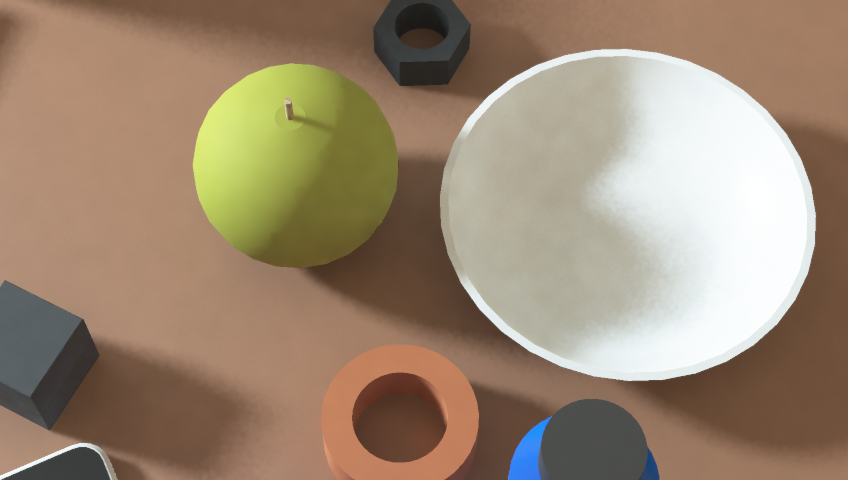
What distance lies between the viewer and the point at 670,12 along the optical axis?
0.635 meters

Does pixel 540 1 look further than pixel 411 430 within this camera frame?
Yes

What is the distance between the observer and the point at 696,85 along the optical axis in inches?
23.31

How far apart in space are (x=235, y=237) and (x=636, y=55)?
16.3cm

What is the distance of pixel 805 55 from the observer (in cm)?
62.6

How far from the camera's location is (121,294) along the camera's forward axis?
57.8 centimetres

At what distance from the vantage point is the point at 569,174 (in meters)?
0.597

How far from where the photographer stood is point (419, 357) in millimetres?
547

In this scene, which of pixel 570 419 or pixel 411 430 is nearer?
pixel 570 419

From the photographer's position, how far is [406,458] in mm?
551

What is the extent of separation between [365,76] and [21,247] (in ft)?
0.473

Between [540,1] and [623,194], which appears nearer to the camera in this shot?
[623,194]

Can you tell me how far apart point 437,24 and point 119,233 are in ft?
0.480

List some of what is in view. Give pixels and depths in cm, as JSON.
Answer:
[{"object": "bowl", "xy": [627, 214], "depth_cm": 59.0}, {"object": "nut", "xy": [416, 60], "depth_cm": 60.4}]

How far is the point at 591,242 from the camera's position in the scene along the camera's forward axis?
0.584 m

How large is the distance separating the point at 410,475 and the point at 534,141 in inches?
5.51

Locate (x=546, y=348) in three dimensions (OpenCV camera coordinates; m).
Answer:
(0.041, 0.037, 0.545)

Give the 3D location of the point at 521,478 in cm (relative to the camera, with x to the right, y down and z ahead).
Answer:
(2.9, 7.0, 47.3)
